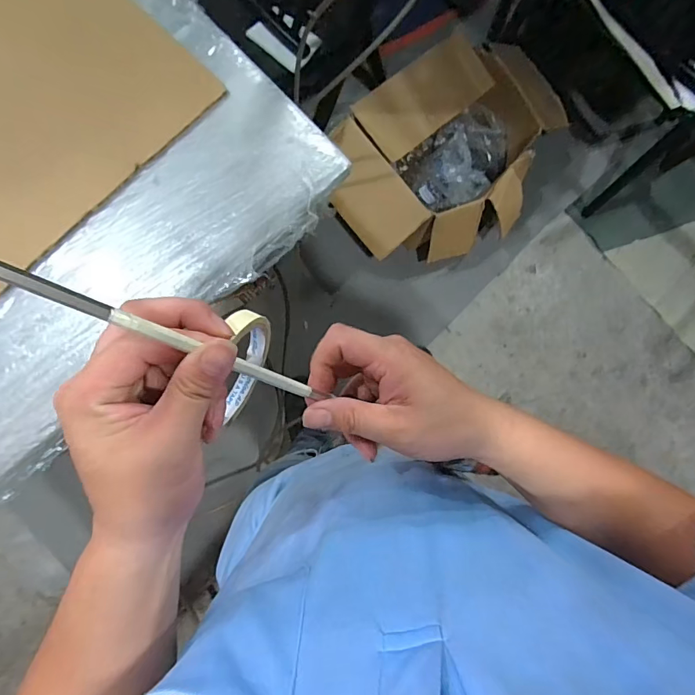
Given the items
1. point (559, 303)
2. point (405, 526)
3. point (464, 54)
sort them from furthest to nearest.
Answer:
1. point (559, 303)
2. point (464, 54)
3. point (405, 526)

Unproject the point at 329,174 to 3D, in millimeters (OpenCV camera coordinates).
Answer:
(-28, -260, 638)

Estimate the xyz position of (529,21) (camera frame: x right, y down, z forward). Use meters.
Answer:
(0.584, -1.046, 1.361)

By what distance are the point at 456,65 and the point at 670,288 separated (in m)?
1.073

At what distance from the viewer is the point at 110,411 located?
20.6 cm

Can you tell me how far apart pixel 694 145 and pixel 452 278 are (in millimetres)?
1025

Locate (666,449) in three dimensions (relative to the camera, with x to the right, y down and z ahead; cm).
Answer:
(105.6, 33.9, 140.4)

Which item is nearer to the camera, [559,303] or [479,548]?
[479,548]

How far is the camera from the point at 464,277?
1402mm

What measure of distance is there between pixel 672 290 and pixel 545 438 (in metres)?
1.617

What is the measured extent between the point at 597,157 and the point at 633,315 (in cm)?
55.7

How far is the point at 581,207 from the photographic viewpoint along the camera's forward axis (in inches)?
57.74

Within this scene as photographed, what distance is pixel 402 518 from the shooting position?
300 millimetres

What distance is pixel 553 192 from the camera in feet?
4.773

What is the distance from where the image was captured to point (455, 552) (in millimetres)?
263

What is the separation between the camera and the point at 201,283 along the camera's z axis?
59.7 centimetres

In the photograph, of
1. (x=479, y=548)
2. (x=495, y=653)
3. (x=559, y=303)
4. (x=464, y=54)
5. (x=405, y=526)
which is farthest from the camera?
(x=559, y=303)

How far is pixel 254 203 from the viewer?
2.033 feet

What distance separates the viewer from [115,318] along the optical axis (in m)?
0.184

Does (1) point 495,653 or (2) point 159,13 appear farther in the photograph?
(2) point 159,13

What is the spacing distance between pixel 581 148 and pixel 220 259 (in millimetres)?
1365

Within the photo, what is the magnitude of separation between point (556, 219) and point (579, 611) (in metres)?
1.503
